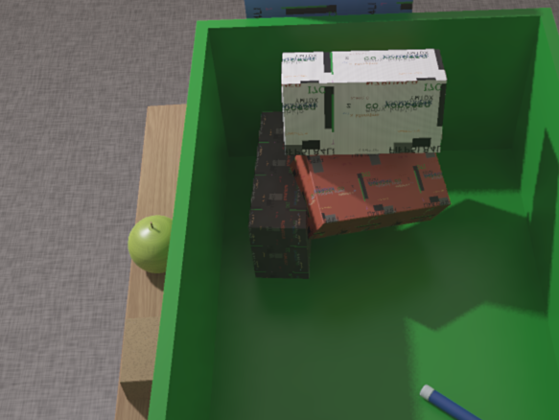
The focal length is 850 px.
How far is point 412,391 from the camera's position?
90.0cm

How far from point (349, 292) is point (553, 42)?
35.8 centimetres

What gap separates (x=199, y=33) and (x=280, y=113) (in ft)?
0.478

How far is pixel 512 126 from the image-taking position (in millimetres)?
1075

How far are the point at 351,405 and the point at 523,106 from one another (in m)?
0.424

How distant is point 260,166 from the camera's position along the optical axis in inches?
38.69

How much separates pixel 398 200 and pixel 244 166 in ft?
0.852

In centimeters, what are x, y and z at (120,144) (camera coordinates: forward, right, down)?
(233.9, -43.9, -18.1)

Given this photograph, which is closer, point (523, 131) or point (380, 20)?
point (380, 20)

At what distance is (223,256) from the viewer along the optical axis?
3.370 feet

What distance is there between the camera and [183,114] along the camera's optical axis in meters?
1.190

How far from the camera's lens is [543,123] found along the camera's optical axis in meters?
0.941

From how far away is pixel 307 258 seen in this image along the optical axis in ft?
3.168

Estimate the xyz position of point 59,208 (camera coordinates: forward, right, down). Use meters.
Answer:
(2.206, -0.571, -0.004)

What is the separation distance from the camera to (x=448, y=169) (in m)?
1.092

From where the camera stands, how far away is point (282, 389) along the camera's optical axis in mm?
911

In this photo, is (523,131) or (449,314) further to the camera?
(523,131)

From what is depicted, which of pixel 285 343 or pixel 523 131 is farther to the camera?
pixel 523 131

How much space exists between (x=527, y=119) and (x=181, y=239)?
18.68 inches

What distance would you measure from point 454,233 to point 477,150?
0.472 feet

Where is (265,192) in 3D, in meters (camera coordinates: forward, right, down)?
(0.958, -0.016, -0.020)
